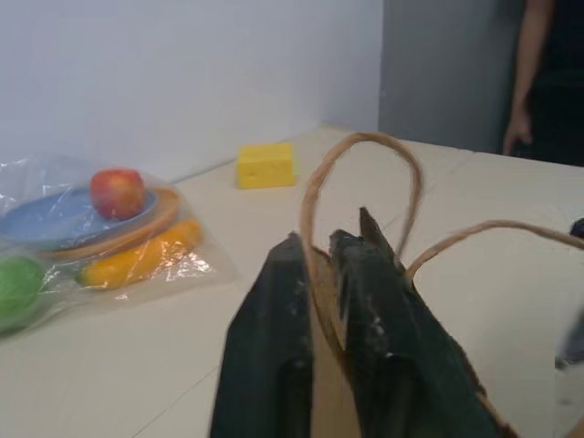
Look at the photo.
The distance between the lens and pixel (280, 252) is 8 centimeters.
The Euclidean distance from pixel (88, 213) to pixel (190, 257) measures 15 centimeters.
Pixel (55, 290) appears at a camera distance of 39 centimeters.
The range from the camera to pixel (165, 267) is 43 centimeters.
